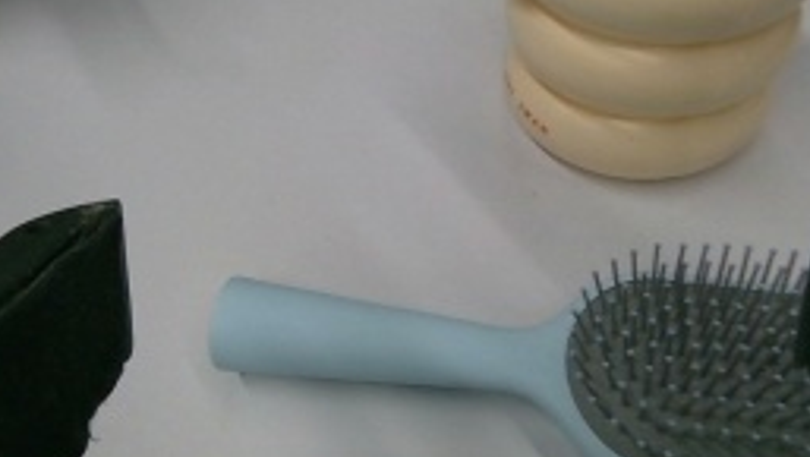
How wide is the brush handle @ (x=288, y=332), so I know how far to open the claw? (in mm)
About 23 millimeters.
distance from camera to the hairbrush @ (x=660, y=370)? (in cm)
About 18.9 centimeters.
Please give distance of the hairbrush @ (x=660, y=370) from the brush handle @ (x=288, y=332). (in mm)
About 111 millimeters.
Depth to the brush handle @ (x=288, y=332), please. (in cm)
About 21.8 centimeters.
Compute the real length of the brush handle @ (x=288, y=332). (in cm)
About 9.9 centimeters.
